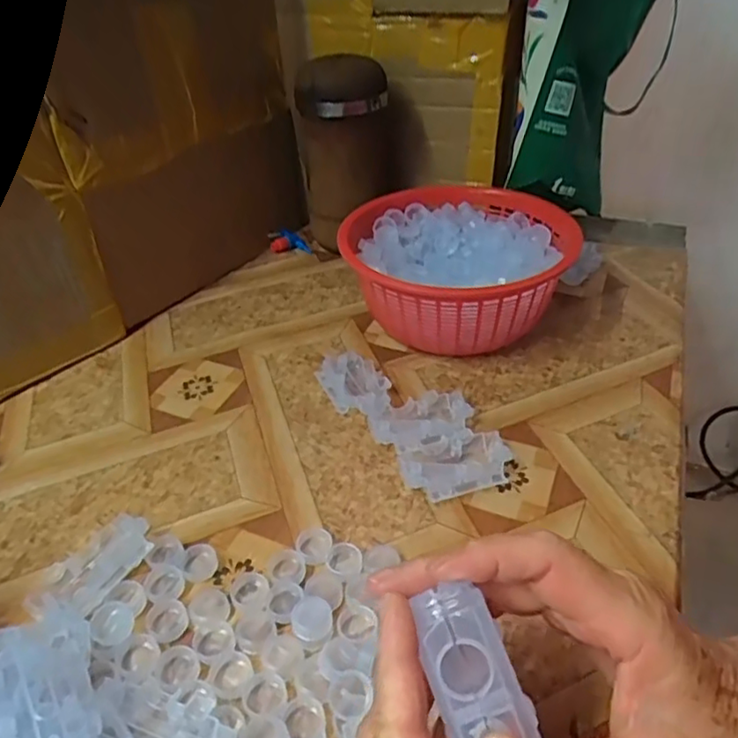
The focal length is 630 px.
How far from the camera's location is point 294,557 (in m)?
0.347

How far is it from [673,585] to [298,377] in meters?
0.284

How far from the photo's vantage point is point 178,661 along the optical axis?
0.306 m

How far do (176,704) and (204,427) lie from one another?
0.204 meters

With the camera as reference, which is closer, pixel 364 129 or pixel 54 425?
pixel 54 425

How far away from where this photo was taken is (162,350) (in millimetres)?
522

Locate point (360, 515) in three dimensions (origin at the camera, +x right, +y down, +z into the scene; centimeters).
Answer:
(-0.5, 8.7, 37.4)

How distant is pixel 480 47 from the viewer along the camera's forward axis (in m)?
0.596

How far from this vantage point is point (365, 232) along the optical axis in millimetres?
545

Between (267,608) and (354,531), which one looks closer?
(267,608)

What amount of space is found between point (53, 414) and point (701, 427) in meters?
1.295

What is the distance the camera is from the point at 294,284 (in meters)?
0.604

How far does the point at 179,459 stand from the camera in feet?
1.372

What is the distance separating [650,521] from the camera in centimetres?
36.2

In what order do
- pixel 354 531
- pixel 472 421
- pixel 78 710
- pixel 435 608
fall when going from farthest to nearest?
1. pixel 472 421
2. pixel 354 531
3. pixel 78 710
4. pixel 435 608

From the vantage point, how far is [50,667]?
0.273 metres

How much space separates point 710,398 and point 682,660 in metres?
1.235

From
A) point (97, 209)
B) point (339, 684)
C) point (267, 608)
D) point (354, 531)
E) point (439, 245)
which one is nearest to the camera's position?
point (339, 684)

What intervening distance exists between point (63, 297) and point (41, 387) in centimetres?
7.3

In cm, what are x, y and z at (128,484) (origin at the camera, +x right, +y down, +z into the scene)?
(-15.4, 7.4, 40.2)

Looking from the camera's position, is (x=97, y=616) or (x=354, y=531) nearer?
(x=97, y=616)

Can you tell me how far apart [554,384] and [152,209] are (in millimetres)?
360

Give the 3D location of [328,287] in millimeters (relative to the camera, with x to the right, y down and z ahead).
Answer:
(-39, -78, 598)
